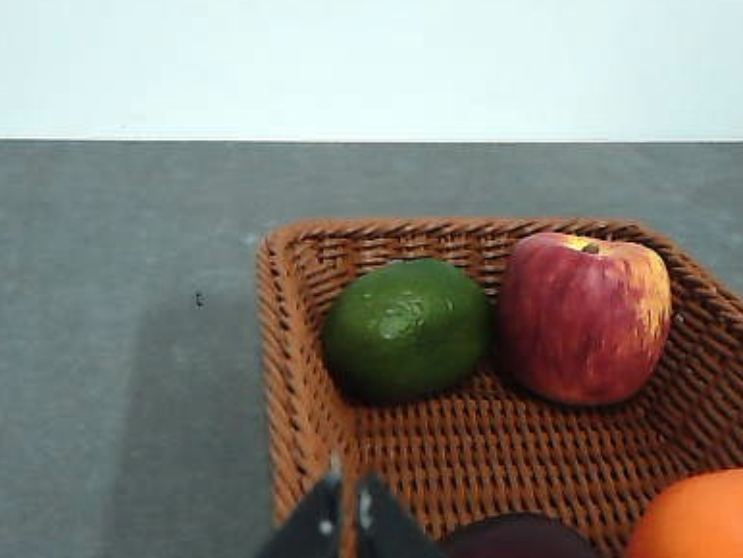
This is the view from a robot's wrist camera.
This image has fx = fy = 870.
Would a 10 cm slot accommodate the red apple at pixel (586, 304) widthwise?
Yes
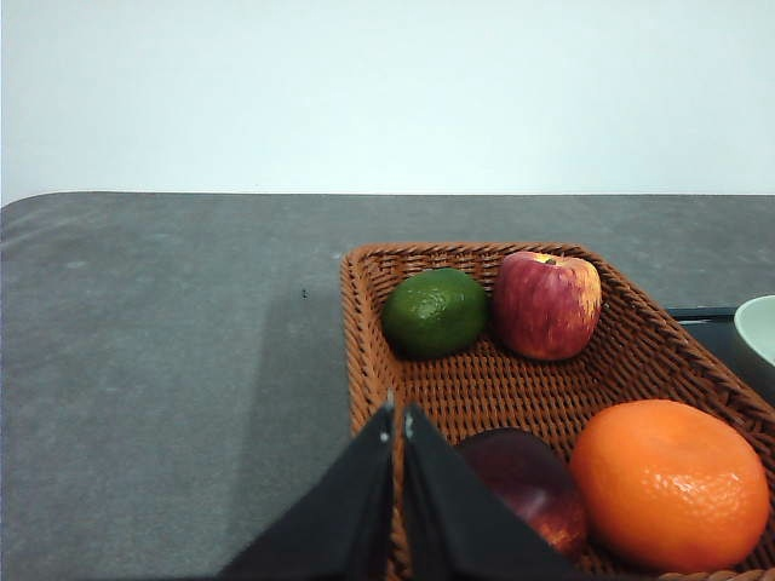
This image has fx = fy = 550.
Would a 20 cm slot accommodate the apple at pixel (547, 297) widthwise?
Yes
